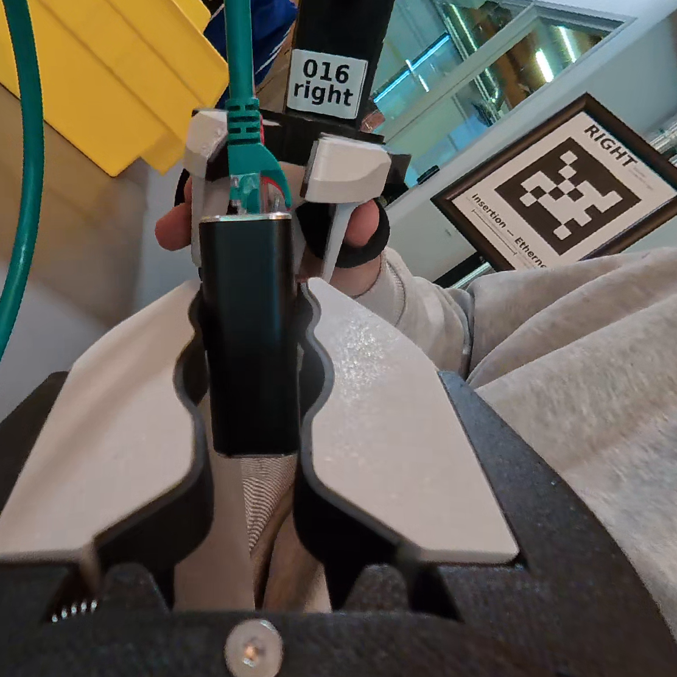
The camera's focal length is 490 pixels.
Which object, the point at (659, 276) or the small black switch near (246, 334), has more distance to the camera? point at (659, 276)
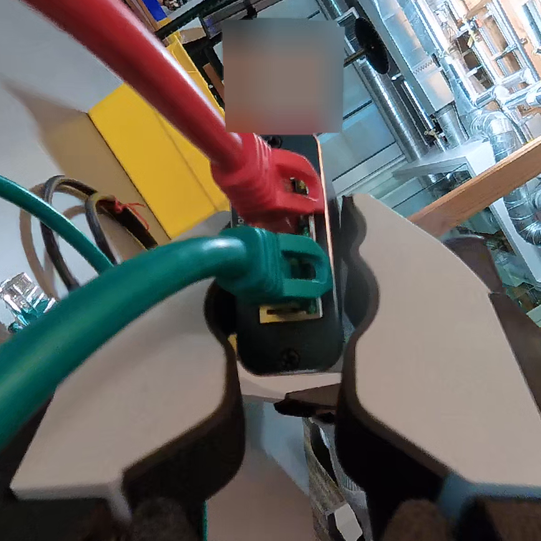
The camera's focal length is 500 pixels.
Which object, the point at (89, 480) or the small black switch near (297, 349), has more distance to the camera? small black switch near (297, 349)
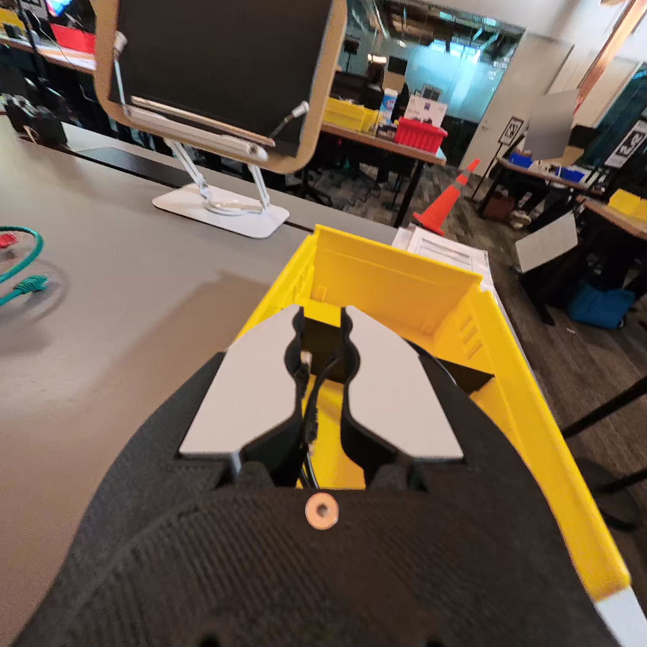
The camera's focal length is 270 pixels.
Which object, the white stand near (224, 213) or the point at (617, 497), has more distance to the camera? point at (617, 497)
